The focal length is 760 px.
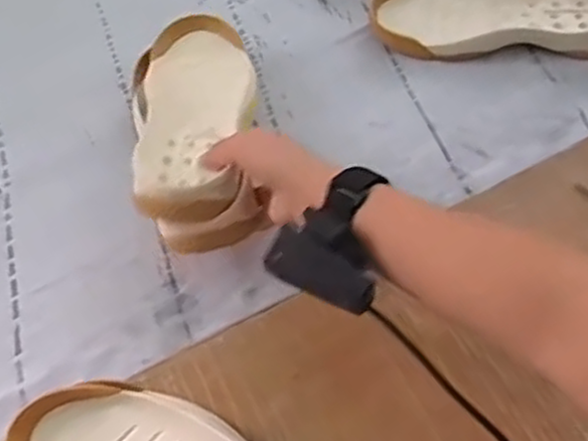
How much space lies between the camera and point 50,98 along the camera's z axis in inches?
29.06

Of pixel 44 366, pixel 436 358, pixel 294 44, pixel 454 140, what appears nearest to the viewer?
pixel 436 358

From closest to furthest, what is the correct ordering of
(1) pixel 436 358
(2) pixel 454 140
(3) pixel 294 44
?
1. (1) pixel 436 358
2. (2) pixel 454 140
3. (3) pixel 294 44

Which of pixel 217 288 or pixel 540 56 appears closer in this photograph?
pixel 217 288

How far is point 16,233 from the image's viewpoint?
0.662 m

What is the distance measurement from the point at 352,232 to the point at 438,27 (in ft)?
1.065

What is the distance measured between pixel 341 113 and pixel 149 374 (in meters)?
0.295

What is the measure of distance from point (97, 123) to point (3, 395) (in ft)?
0.855

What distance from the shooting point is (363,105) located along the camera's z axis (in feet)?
2.278

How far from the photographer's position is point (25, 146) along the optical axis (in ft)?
2.332

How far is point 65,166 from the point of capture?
0.693m

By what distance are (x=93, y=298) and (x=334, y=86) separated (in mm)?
290

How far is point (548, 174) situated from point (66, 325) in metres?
0.403

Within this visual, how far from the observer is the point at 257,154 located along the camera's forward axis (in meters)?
0.534

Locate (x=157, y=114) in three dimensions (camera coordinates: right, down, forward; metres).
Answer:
(-0.111, -0.087, 0.618)

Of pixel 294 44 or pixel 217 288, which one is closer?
pixel 217 288

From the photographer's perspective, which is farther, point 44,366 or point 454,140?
point 454,140

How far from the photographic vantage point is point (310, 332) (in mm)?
550

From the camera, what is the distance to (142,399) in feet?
1.637

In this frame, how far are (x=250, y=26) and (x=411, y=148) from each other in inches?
8.71

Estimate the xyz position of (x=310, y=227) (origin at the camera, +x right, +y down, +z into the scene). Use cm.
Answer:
(1.0, 0.4, 46.8)

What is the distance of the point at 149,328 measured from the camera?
1.988ft

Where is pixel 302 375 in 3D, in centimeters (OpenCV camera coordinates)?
(0.6, 11.0, 53.8)
